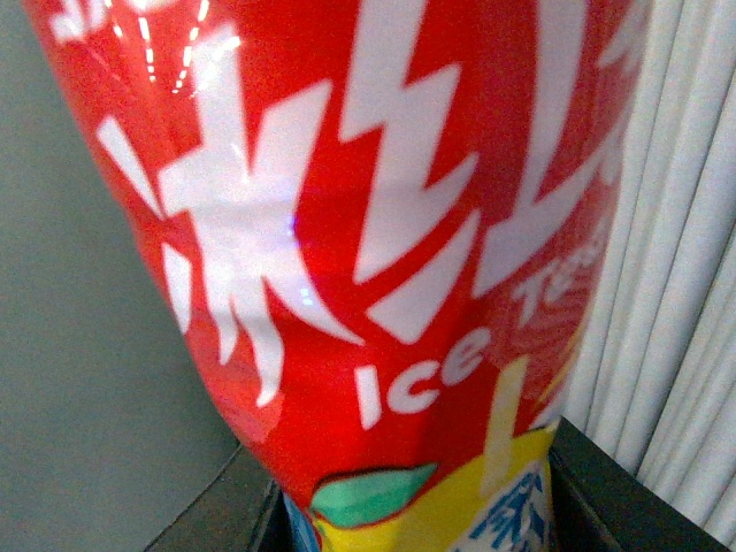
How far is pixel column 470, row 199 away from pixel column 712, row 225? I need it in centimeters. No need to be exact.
~34 cm
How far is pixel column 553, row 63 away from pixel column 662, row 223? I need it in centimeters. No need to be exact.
~35 cm
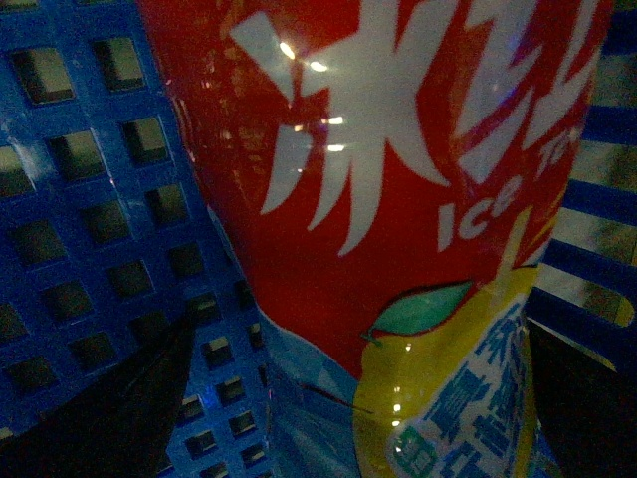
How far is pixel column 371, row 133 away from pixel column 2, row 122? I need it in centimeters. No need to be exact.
~7 cm
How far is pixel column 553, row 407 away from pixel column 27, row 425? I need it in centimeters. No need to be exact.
~12 cm
